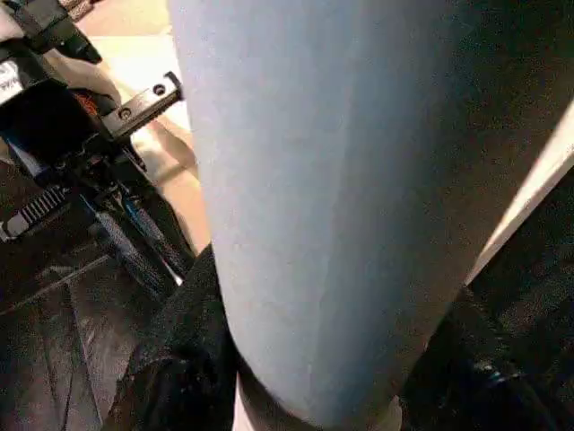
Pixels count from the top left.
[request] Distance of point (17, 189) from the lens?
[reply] about 348 mm
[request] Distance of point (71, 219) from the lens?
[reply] about 312 mm
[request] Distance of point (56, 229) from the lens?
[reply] about 307 mm
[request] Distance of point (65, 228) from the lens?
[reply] about 306 mm
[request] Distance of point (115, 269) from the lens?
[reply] about 267 mm
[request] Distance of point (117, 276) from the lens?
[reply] about 263 mm
